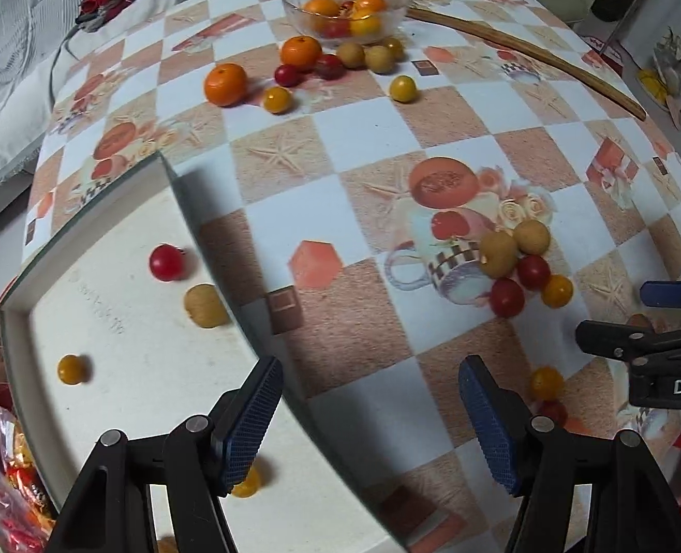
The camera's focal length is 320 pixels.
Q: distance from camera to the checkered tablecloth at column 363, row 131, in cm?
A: 22.2
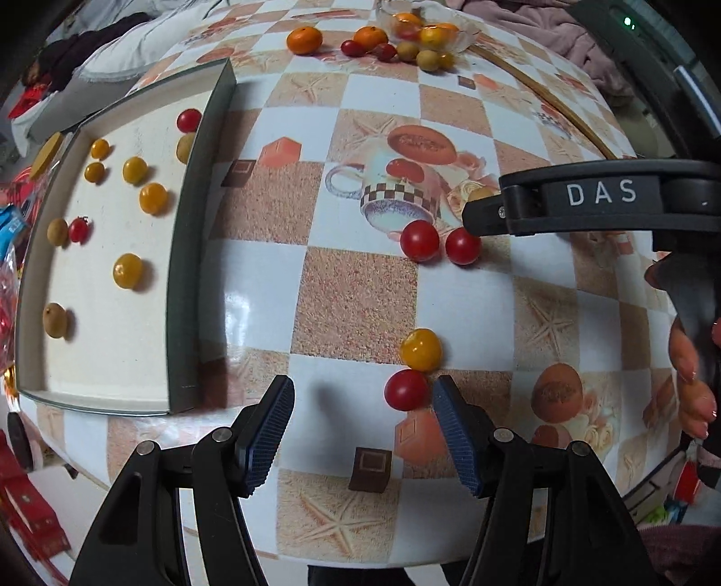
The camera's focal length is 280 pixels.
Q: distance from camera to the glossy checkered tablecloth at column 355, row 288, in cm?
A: 15.6
